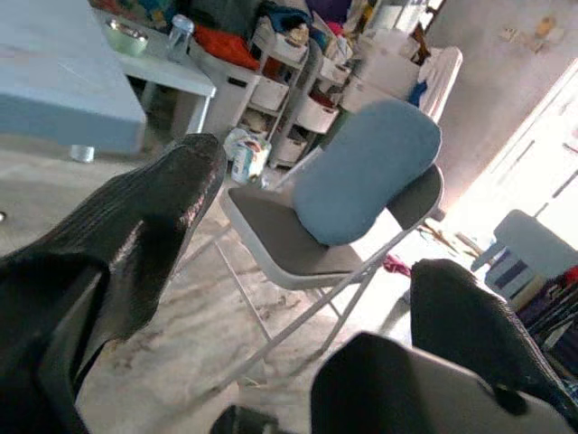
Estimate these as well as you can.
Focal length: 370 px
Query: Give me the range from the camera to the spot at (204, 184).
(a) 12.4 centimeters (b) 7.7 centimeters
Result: (b)
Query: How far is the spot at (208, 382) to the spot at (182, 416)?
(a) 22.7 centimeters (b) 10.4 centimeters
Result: (b)
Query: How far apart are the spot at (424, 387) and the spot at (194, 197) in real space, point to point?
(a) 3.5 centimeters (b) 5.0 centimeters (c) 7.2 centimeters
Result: (b)
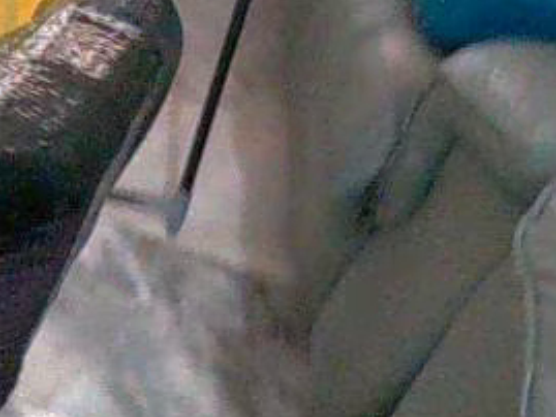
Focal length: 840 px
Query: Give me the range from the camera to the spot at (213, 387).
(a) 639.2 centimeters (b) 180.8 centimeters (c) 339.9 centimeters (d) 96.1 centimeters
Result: (d)
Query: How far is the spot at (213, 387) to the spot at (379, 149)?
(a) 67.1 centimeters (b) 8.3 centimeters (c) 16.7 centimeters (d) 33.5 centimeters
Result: (d)
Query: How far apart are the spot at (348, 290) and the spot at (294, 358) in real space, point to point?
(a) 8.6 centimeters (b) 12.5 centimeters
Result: (b)
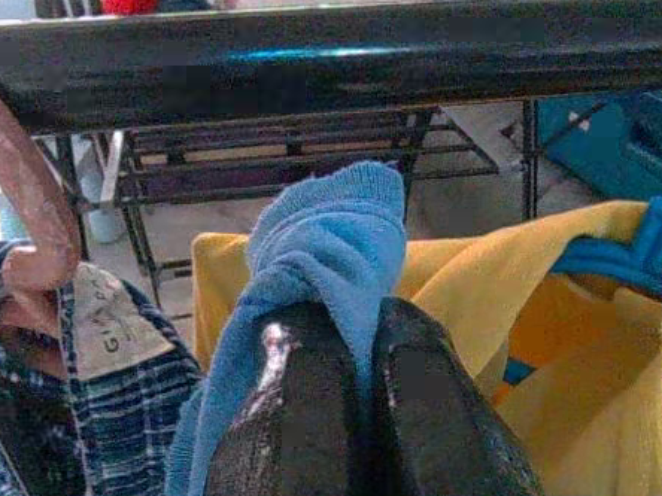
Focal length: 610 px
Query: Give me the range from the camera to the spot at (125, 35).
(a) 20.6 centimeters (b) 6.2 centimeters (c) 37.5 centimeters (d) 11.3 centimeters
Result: (d)
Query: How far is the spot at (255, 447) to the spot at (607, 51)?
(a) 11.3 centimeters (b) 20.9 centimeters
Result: (a)
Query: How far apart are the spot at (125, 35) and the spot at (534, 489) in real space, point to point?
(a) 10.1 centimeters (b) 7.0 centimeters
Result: (a)
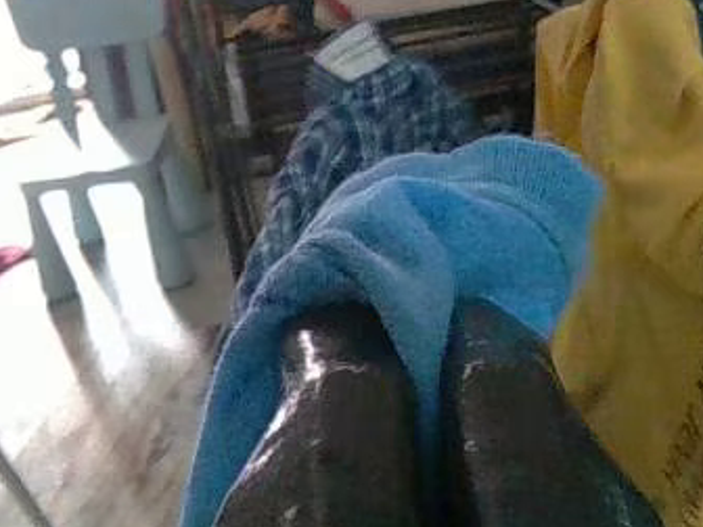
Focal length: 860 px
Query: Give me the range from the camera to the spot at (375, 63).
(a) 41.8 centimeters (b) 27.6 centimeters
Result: (a)
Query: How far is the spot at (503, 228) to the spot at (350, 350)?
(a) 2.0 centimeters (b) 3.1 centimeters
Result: (b)
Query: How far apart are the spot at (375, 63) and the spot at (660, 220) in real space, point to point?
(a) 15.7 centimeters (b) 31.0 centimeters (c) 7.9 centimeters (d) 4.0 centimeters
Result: (a)
